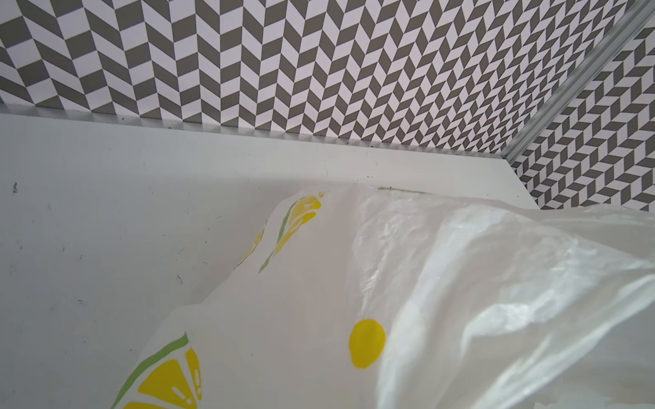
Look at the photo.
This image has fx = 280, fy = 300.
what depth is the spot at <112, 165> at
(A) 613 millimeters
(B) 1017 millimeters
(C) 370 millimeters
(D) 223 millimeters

C

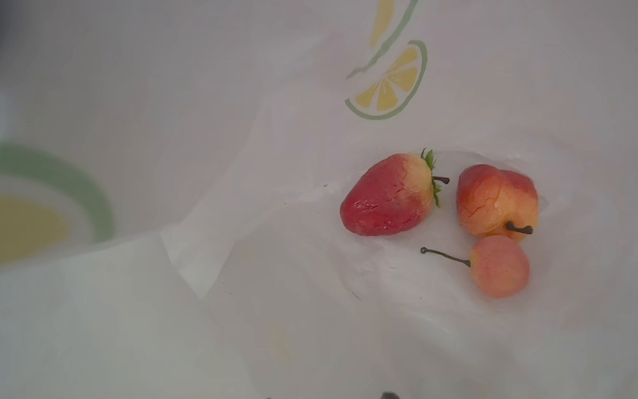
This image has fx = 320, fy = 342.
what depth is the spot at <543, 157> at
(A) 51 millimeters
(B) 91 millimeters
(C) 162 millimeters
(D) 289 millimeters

D

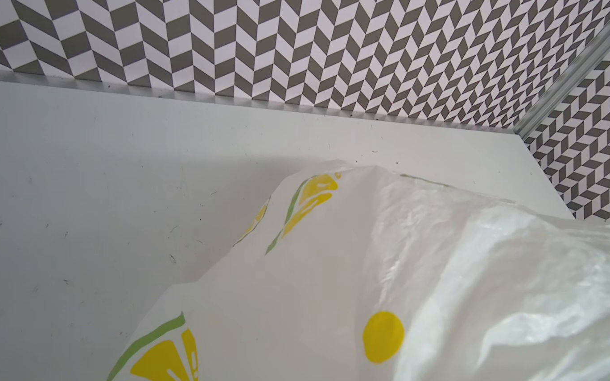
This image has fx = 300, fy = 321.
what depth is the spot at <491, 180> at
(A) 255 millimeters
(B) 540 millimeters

B

